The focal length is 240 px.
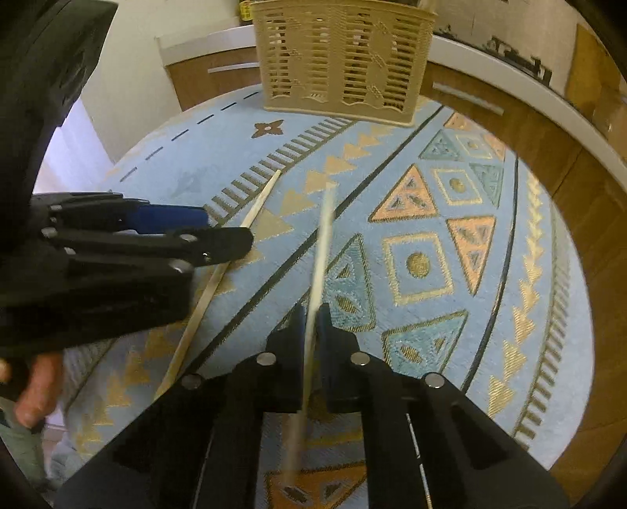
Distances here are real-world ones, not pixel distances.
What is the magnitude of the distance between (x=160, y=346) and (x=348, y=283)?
12.5cm

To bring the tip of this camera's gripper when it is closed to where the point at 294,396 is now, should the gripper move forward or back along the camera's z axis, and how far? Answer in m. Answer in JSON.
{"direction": "back", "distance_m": 0.063}

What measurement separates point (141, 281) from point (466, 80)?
0.492 meters

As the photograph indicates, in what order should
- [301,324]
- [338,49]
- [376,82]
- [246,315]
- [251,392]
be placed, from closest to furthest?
1. [251,392]
2. [301,324]
3. [246,315]
4. [338,49]
5. [376,82]

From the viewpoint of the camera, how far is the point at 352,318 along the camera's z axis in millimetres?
130

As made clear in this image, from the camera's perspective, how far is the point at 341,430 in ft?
0.324

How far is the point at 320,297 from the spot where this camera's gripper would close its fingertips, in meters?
0.014

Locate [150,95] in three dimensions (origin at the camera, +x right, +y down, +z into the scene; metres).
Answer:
(-0.411, -0.403, 0.406)

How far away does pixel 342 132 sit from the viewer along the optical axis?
0.742 feet

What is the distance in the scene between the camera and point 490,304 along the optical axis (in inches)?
5.04

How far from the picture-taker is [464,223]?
0.163m

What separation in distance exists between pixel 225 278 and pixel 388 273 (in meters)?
0.101

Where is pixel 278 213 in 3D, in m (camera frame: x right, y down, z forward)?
(-0.024, -0.029, 0.170)

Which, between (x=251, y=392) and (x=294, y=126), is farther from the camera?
(x=294, y=126)

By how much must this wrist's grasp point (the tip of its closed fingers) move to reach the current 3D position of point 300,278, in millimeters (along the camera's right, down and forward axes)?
(-8, -22, 15)

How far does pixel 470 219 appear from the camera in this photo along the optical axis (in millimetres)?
165

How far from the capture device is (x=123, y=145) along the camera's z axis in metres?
0.399

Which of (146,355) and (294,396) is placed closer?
(294,396)

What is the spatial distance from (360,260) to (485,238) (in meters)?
0.109

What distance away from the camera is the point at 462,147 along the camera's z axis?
22.1 cm

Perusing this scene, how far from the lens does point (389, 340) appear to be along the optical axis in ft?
0.401

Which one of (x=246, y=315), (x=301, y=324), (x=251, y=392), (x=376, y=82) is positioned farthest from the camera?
(x=376, y=82)

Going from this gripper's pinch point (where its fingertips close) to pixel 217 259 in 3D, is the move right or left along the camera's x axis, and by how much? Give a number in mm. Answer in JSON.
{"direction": "left", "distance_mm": 49}

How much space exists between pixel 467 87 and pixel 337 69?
283 mm

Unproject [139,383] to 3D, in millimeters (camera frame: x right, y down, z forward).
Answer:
(-110, 82, 107)

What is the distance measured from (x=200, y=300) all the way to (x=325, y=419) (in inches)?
3.92

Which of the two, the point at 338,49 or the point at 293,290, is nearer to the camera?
the point at 293,290
